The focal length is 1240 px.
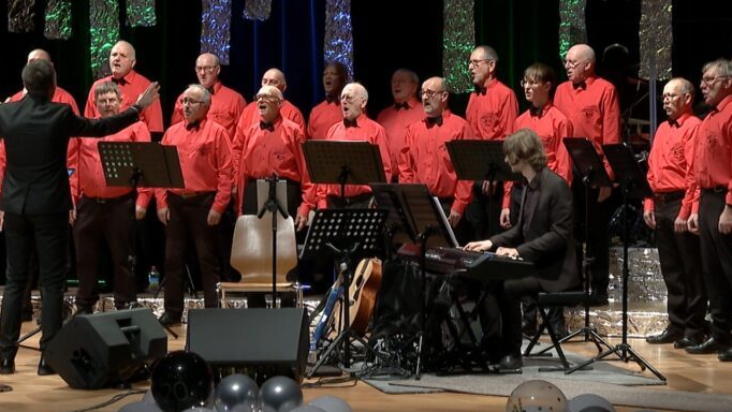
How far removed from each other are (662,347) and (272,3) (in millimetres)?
4812

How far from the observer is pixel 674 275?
8.34m

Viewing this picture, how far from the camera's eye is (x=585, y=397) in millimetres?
4889

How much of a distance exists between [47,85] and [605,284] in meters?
4.29

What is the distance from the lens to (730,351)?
766 centimetres

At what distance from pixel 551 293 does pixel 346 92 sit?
2984 mm

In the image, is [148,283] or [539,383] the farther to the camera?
[148,283]

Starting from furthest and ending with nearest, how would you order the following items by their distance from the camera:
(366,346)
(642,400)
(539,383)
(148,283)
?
(148,283)
(366,346)
(642,400)
(539,383)

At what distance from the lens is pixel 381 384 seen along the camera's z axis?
6.91 meters

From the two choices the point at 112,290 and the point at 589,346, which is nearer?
the point at 589,346

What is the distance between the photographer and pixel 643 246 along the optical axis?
10027 mm

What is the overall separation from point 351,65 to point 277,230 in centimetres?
283

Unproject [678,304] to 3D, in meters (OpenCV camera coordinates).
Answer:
(2.13, 0.67, 8.37)

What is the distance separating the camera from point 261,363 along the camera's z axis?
6406 mm

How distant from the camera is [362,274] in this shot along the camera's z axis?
7.91 meters

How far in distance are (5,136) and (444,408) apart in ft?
10.1

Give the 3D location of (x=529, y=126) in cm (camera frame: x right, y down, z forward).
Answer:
(123, -60, 927)

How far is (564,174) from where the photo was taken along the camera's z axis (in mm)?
8935

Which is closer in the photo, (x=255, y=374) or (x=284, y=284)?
(x=255, y=374)

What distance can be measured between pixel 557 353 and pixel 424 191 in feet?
4.94

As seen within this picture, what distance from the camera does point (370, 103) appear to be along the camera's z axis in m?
11.3

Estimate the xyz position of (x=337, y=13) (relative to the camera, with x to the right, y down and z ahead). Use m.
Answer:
(-0.25, -1.68, 10.79)

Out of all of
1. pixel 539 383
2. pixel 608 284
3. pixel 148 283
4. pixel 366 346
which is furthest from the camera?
pixel 148 283
